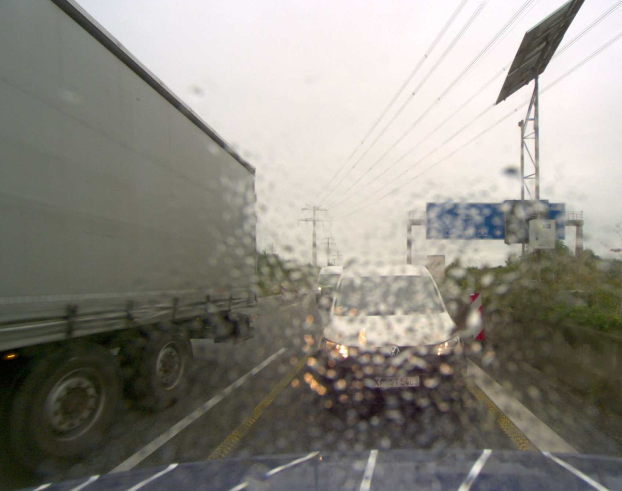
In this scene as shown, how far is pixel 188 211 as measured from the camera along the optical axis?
16.6ft

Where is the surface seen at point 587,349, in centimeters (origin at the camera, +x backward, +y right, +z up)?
(-356, 351, -130)

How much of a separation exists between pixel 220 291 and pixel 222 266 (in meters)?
0.41

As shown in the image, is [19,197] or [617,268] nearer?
[19,197]

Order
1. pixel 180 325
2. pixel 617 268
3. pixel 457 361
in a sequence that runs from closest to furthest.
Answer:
1. pixel 457 361
2. pixel 180 325
3. pixel 617 268

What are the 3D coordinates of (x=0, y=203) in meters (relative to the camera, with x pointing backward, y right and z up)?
(-2.80, -2.06, 0.26)

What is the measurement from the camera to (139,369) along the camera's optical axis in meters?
3.96

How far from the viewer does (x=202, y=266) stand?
5.31 m

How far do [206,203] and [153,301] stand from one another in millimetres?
1870

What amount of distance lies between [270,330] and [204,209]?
273 inches

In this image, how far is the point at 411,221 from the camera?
37865mm

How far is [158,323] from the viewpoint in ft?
14.0

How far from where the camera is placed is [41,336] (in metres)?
2.92

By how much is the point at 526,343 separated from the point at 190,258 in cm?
565

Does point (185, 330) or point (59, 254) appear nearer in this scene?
point (59, 254)

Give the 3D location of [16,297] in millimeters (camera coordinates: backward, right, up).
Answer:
(-2813, -2029, -391)

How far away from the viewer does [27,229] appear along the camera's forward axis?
9.70 feet

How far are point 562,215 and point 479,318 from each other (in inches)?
1495

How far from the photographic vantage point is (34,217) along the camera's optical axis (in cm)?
303

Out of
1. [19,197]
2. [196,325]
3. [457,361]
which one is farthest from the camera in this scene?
[196,325]

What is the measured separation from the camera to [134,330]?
12.6ft

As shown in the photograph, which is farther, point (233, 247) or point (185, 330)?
point (233, 247)

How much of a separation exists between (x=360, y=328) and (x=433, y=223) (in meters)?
35.8
